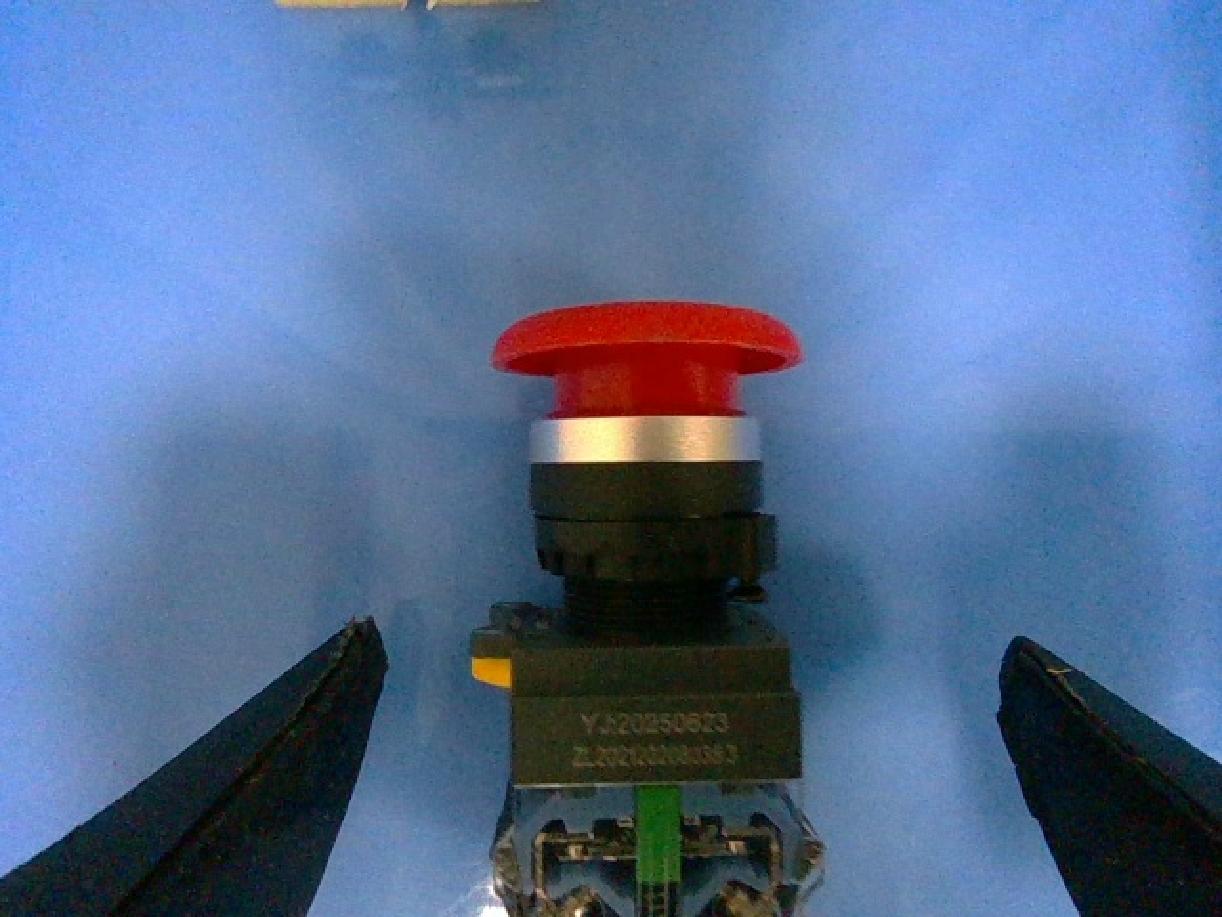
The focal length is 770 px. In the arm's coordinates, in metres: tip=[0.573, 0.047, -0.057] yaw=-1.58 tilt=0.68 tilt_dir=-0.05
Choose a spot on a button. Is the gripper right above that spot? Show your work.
Button: at (646, 572)
Going straight down, the gripper lands at: (676, 630)
Error right in the image ≈ -0.006 m
Error up in the image ≈ 0.007 m
Image right, in the arm's axes = (cos(yaw), sin(yaw)) = (cos(-1.58), sin(-1.58)) = (-0.009, -1.000)
Image up, in the arm's axes = (-sin(yaw), cos(yaw)) = (1.000, -0.009)
Move = error right × image right + error up × image up = -0.006 × (-0.009, -1.000) + 0.007 × (1.000, -0.009) = (0.007, 0.006) m
Target = tip + move = (0.573, 0.047) + (0.007, 0.006) = (0.580, 0.053) m
Distance to move = √(0.007² + 0.006²) = 0.009 m
Lined up (within 0.02 m)? 0.009 < 0.02, so yes
